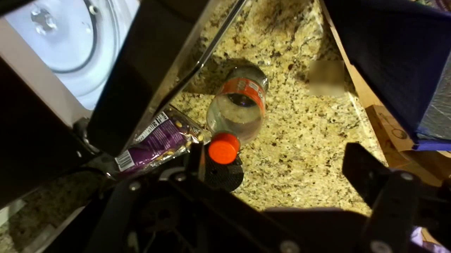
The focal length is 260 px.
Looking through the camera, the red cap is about 0.258 meters away.
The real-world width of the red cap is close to 0.028 meters.
